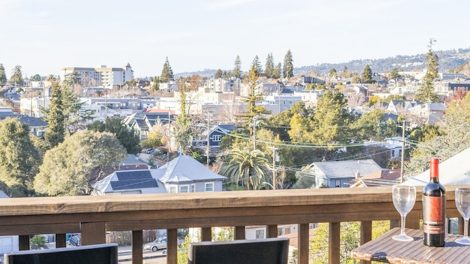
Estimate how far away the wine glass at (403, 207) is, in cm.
165.6
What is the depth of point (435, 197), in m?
1.564
